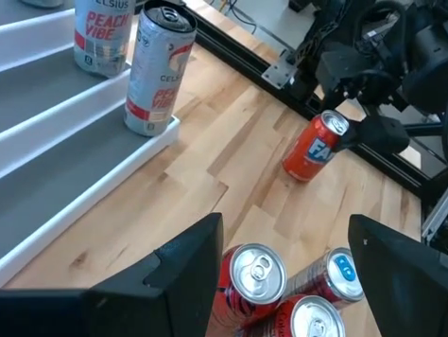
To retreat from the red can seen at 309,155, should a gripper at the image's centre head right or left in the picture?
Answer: left
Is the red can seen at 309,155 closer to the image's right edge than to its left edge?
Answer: yes
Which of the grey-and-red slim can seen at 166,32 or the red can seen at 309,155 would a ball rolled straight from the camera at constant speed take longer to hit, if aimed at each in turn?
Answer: the red can
